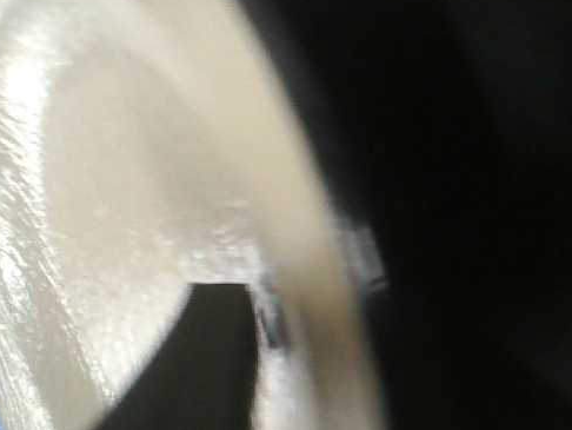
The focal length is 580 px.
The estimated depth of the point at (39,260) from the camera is 7 inches.
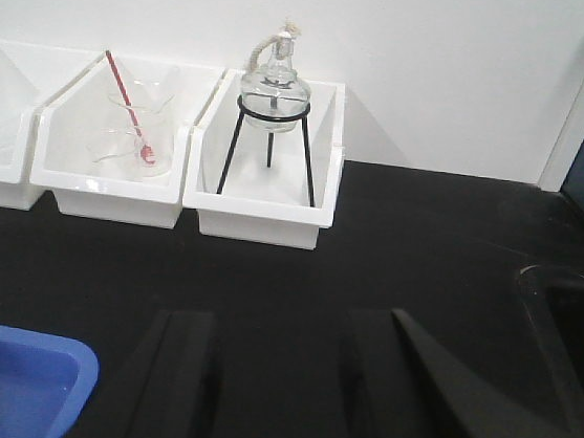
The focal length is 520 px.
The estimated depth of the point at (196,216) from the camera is 24 inches.
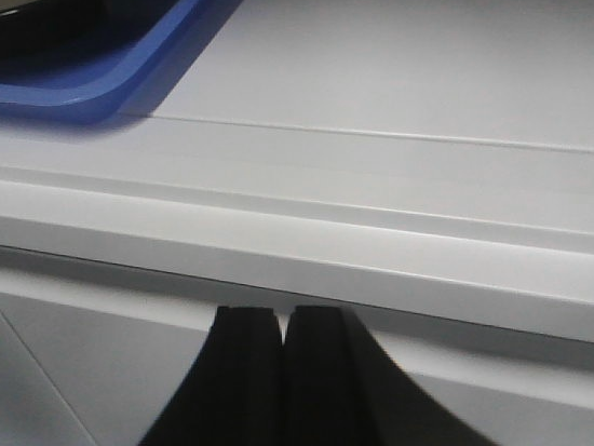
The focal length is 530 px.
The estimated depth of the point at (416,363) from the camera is 10 inches.
